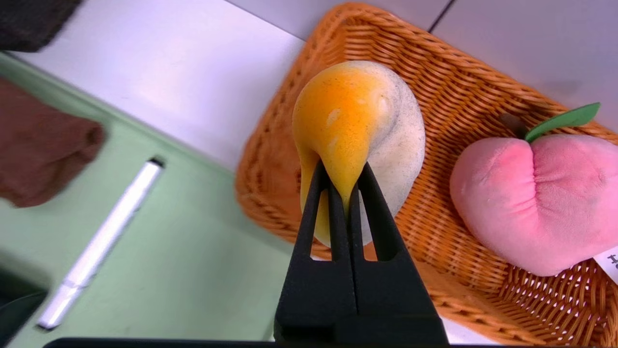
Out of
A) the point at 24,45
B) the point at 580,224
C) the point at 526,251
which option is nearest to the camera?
the point at 580,224

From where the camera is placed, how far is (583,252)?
8.85 inches

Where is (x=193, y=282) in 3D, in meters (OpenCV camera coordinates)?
(-0.101, 0.090, 0.267)

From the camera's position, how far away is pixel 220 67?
31.6 cm

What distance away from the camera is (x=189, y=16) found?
12.77 inches

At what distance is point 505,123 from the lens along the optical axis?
257mm

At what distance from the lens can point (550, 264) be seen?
0.237 metres

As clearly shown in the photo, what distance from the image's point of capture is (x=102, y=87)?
0.295m

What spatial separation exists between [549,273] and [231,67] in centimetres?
33.5

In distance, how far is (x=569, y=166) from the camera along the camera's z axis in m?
0.213

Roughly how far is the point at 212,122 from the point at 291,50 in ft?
0.373

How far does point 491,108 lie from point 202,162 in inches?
10.37

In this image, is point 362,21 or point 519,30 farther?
point 362,21

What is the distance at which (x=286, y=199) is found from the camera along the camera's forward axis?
0.245 m

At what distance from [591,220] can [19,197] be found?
41.6 cm

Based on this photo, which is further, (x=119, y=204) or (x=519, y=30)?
(x=119, y=204)

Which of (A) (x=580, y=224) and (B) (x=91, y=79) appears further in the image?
(B) (x=91, y=79)

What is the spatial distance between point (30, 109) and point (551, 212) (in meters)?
0.391

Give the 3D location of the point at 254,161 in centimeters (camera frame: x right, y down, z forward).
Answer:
(-3.9, -1.0, 21.3)

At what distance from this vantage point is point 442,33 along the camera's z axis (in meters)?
0.247

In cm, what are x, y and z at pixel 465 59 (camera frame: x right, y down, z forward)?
(12.5, -9.5, 25.3)

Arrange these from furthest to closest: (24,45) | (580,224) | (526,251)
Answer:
(24,45), (526,251), (580,224)

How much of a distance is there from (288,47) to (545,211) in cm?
27.4
